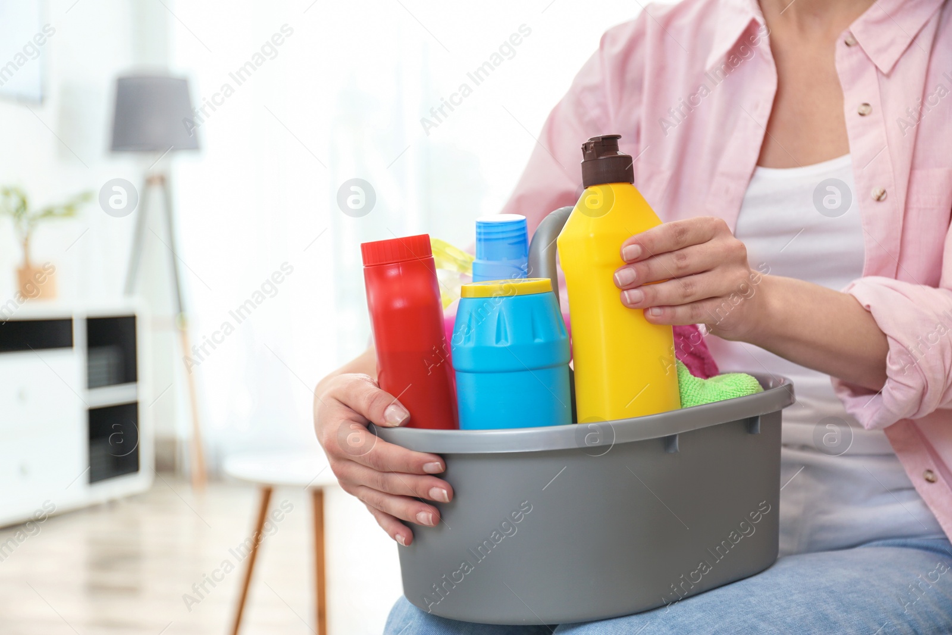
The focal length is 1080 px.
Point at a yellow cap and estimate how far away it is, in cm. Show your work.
Position in the image: (506, 287)
Opposite edges: (460, 291), (551, 284)
Apparent span = sqrt((551 - 460)^2 + (291 - 284)^2) = 91 px
True span: about 7.3 cm
Depth = focal length * true span / apparent span = 1080 * 7.3 / 91 = 86.6 cm
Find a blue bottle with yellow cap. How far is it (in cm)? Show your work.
Position in the image: (511, 356)
Opposite edges: (506, 280), (517, 427)
Apparent span = sqrt((517 - 506)^2 + (427 - 280)^2) = 147 px
True span: about 11.7 cm
Depth = focal length * true span / apparent span = 1080 * 11.7 / 147 = 86.0 cm
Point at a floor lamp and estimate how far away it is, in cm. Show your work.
Position in the image: (159, 135)
Opposite edges: (145, 75), (196, 487)
Apparent span = sqrt((196 - 145)^2 + (487 - 75)^2) = 415 px
True span: about 136.0 cm
Depth = focal length * true span / apparent span = 1080 * 136.0 / 415 = 353.9 cm
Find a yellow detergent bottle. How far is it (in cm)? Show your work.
Position in the image: (595, 300)
Opposite edges: (595, 137), (623, 417)
Apparent span = sqrt((623 - 595)^2 + (417 - 137)^2) = 281 px
True span: about 22.9 cm
Depth = focal length * true span / apparent span = 1080 * 22.9 / 281 = 88.0 cm
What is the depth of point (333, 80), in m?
3.590
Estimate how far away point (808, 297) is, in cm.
98.9
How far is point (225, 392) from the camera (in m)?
3.890
